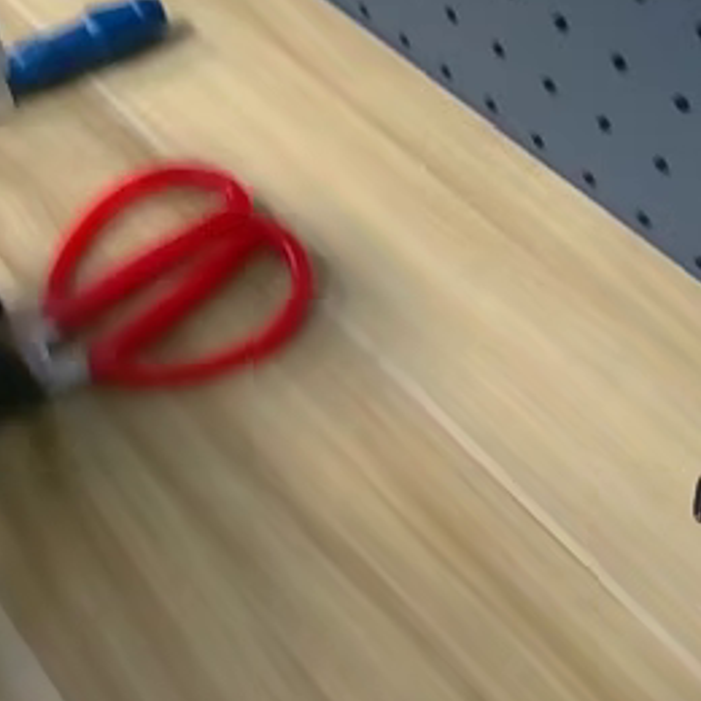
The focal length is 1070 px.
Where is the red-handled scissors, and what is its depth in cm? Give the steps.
Pixel: (184, 268)
Edges: (86, 375), (254, 207)
Apparent size = sqrt((254 - 86)^2 + (375 - 207)^2) = 238 px
Real size: about 8.2 cm
Depth = focal length * real size / apparent size = 1070 * 8.2 / 238 = 36.9 cm
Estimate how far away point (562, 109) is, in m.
0.350
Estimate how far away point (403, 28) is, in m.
0.401
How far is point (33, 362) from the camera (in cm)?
35.0
